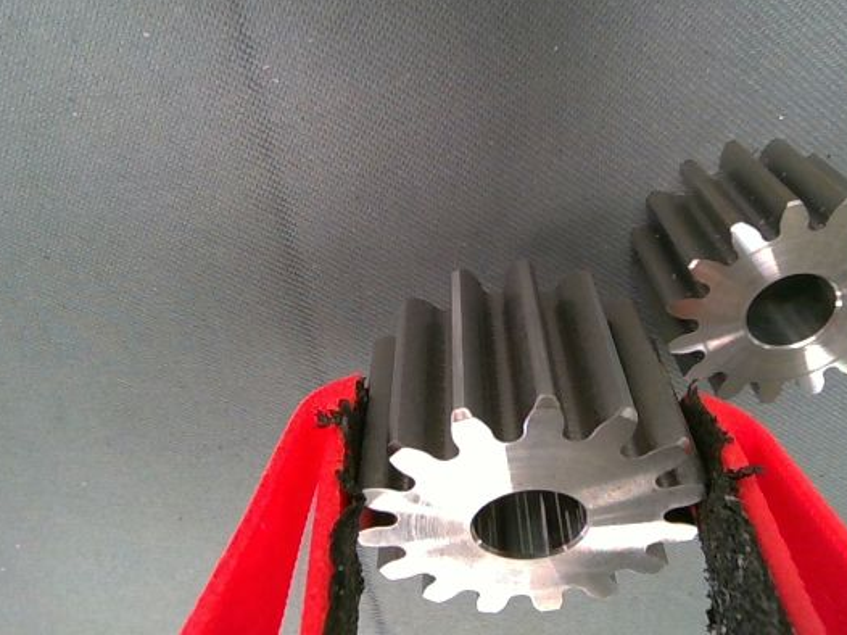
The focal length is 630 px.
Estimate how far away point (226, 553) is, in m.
0.063
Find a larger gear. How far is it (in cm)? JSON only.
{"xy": [525, 413], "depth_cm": 7.5}
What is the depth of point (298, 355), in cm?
14.0
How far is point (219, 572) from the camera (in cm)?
6.1
